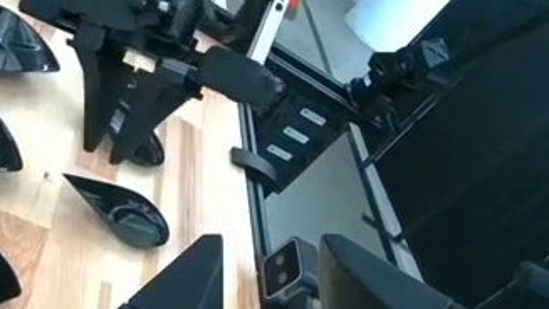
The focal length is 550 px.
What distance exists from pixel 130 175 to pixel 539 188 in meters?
2.045

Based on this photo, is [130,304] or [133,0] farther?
[133,0]

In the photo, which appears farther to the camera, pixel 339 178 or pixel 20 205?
pixel 339 178

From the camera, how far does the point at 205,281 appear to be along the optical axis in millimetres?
82

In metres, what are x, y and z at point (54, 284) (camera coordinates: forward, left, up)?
(0.338, 0.143, -0.084)

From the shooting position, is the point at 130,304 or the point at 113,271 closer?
the point at 130,304

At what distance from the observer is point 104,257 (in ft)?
1.246

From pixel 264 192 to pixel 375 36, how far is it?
3443mm

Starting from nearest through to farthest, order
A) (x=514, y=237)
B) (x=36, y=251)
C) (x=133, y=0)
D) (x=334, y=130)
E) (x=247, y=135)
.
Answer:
(x=133, y=0) → (x=36, y=251) → (x=247, y=135) → (x=334, y=130) → (x=514, y=237)

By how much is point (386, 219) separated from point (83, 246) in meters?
2.429

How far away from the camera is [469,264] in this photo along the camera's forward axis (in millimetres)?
2257

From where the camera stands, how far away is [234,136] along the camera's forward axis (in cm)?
61.5

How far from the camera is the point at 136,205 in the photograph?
0.416m

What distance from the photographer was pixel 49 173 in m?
0.401

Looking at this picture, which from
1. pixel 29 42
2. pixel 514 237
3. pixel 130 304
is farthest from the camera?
pixel 514 237

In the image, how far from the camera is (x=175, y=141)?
535 mm

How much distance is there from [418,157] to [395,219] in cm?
33.0

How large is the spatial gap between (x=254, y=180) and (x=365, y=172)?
2.413 meters

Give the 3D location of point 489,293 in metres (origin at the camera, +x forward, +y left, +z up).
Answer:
(2.130, -0.812, -0.529)

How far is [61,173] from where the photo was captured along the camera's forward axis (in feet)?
1.343

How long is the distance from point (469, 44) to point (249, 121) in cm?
38.2

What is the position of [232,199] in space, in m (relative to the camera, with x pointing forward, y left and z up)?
(0.529, 0.042, -0.044)

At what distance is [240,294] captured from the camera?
1.441 feet
